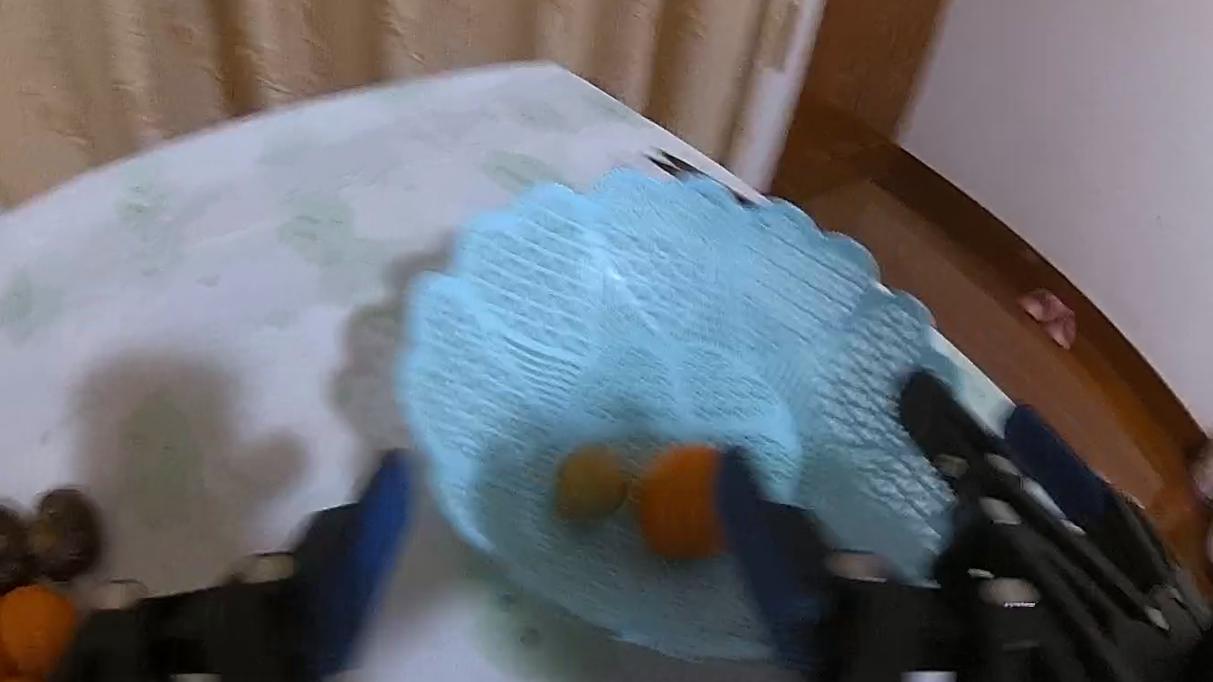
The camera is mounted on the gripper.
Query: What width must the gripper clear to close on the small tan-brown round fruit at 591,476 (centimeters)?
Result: Best guess: 2.6 cm.
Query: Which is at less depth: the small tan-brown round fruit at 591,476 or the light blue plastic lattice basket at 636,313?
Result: The small tan-brown round fruit is the nearer one.
